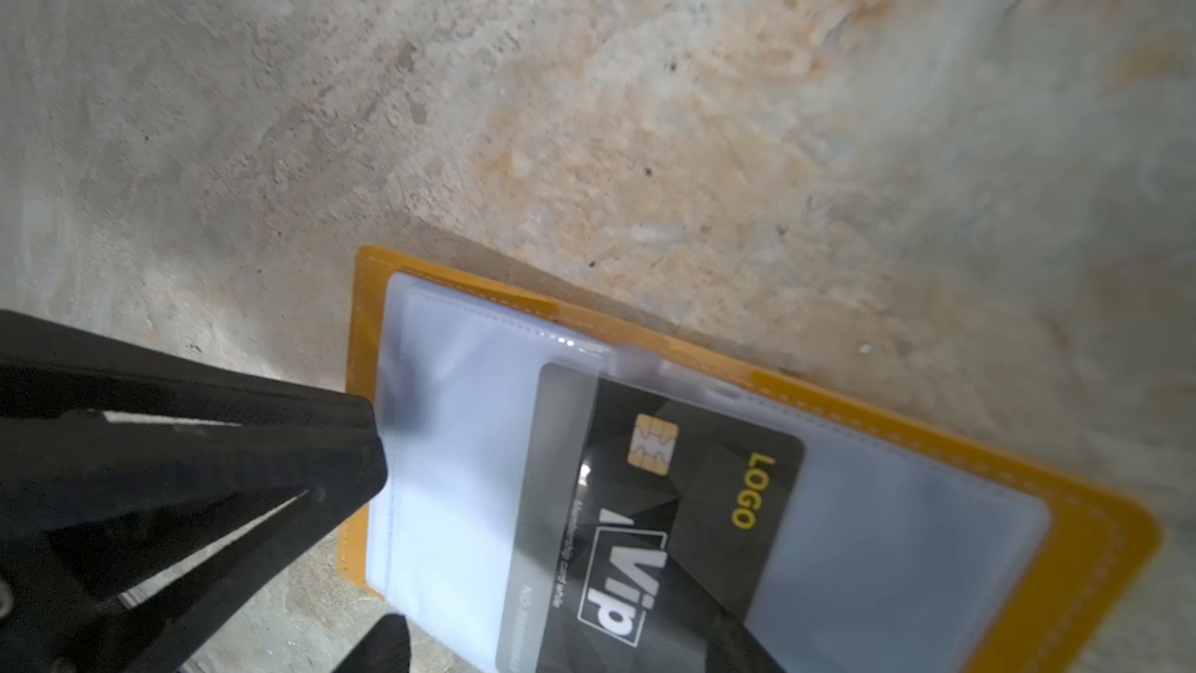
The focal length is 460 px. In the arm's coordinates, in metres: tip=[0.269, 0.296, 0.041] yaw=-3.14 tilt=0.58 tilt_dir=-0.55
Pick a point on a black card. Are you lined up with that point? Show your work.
Black card: at (660, 482)
Spot straight below the gripper: (594, 579)
Offset right in the picture ~ 0.015 m
Offset up in the picture ~ 0.026 m
Picture right, in the arm's axes = (cos(yaw), sin(yaw)) = (cos(-3.14), sin(-3.14)) = (-1.000, -0.002)
Picture up, in the arm's axes = (-sin(yaw), cos(yaw)) = (0.002, -1.000)
Move = offset right * picture right + offset up * picture up = 0.015 * (-1.000, -0.002) + 0.026 * (0.002, -1.000) = (-0.015, -0.026) m
Goal = tip + move = (0.269, 0.296) + (-0.015, -0.026) = (0.254, 0.270) m
Length of the move = sqrt((-0.015)**2 + (-0.026)**2) = 0.030 m
Lined up (within 0.02 m)? 0.030 >= 0.02, so no
